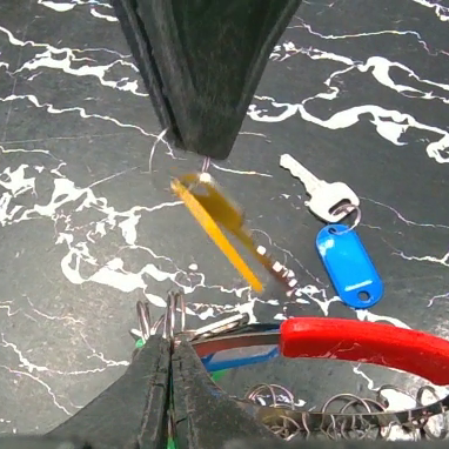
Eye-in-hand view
(1) How wide does the hand have to open to take the blue-tagged key at (343, 255), in cm?
Solution: 2.2 cm.
(2) In this picture, how far from the camera is the red segment, in cm?
Solution: 14.2 cm.
(3) how long the blue-tagged key at (343, 255) is, in cm?
Solution: 4.7 cm.
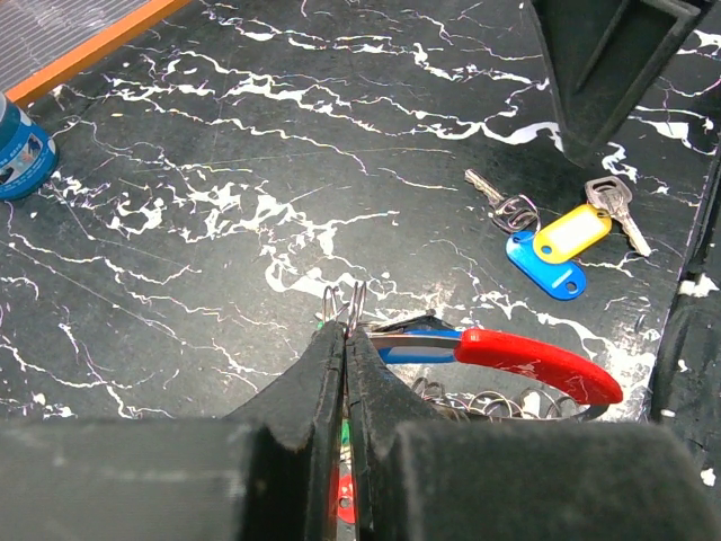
(4) How wide does the hand have to open to take the yellow key at (584, 225), in cm?
Solution: 2.2 cm.
(5) In this picture, how far from the camera is the yellow key at (584, 225), in cm?
Solution: 27.3 cm.
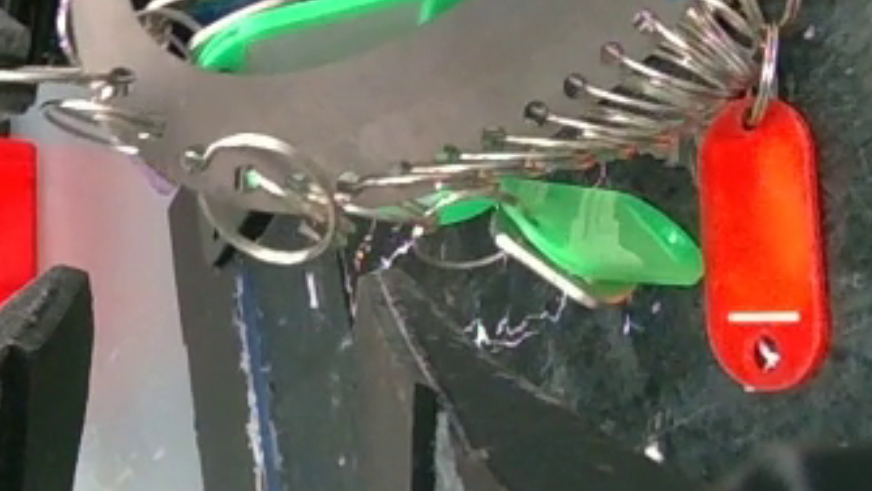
(6) In this picture, how far from the camera is the red segment at (755, 163), in cm?
Solution: 19.0 cm.
